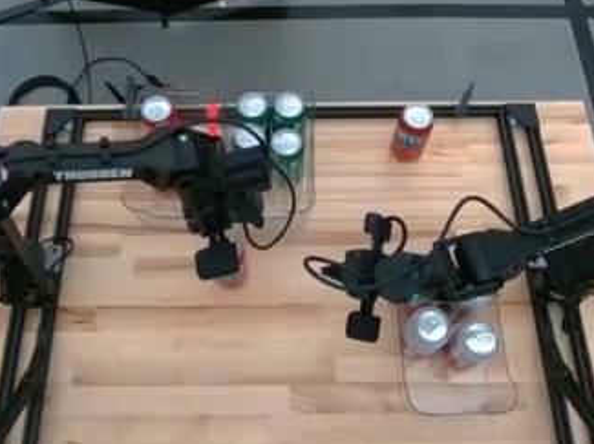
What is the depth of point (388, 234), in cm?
86.8
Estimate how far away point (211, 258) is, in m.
0.833
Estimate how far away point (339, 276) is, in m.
0.875
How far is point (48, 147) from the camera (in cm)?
68.0
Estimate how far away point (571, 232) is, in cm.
69.1
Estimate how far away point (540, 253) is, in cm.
70.8
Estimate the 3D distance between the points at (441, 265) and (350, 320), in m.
0.162
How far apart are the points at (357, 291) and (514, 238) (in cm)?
21.0
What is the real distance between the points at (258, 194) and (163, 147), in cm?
19.7
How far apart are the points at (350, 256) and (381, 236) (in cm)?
7.9
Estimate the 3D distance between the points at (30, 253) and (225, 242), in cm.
31.1
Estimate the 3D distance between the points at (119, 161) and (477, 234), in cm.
45.7
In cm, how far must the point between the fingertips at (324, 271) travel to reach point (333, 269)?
2.5
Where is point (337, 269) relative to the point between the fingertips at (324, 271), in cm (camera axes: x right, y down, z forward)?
1.8, -0.6, -2.7
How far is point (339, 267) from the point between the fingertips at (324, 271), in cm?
3.6
